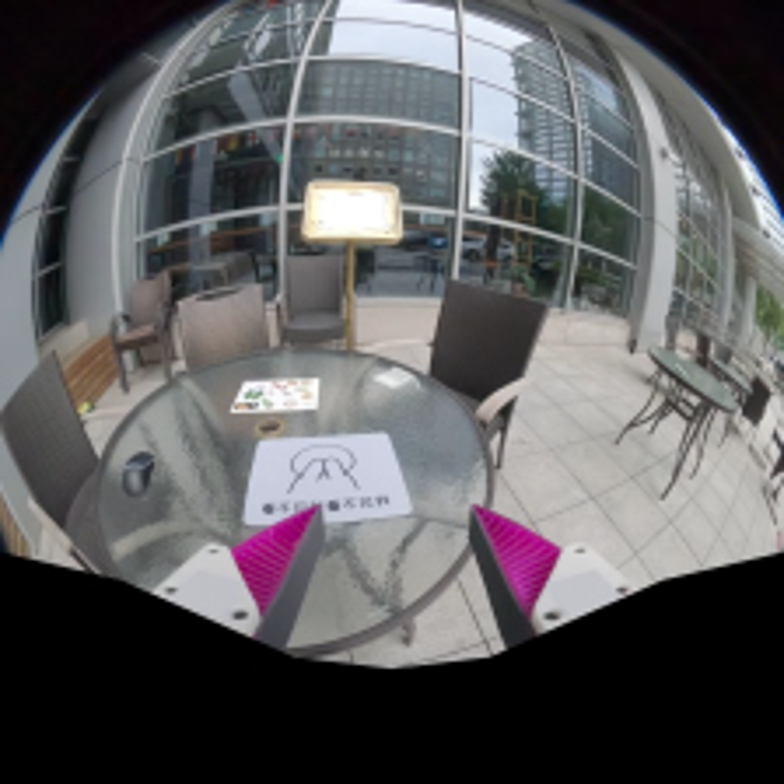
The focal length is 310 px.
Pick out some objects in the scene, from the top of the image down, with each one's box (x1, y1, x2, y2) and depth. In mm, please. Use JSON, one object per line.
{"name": "gold sign stand", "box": [301, 182, 402, 350], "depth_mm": 1155}
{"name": "brown wicker chair", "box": [276, 256, 346, 343], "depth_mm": 2602}
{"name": "brown wicker chair", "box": [108, 270, 172, 392], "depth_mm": 2239}
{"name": "brown wicker chair", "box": [430, 280, 550, 469], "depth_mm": 1321}
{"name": "brown wicker chair", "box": [178, 284, 270, 371], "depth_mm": 1395}
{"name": "round glass patio table", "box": [98, 350, 494, 654], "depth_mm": 352}
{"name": "colorful sticker sheet", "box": [231, 378, 318, 413], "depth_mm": 741}
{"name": "white printed mat", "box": [245, 434, 413, 525], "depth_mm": 509}

